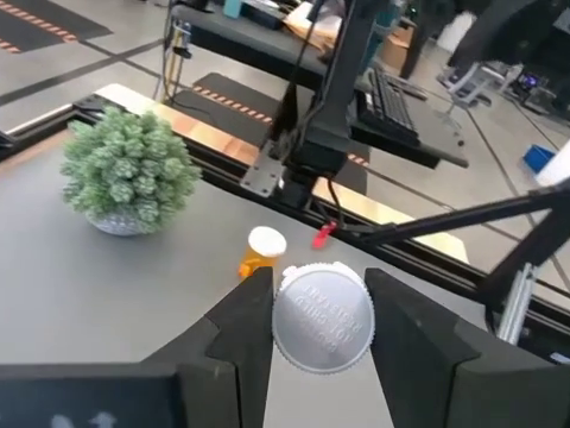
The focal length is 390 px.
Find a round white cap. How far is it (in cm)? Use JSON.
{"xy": [323, 318], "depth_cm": 9.3}
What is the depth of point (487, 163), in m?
3.841
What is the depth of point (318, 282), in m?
0.094
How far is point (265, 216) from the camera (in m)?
0.589
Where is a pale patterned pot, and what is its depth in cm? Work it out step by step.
Location: (118, 224)
Edge pixels: (93, 224), (137, 224)
Apparent size = 137 - 93 = 44 px
Real size ~ 5.2 cm
Distance = focal length * real size / apparent size = 390 * 5.2 / 44 = 46.1 cm
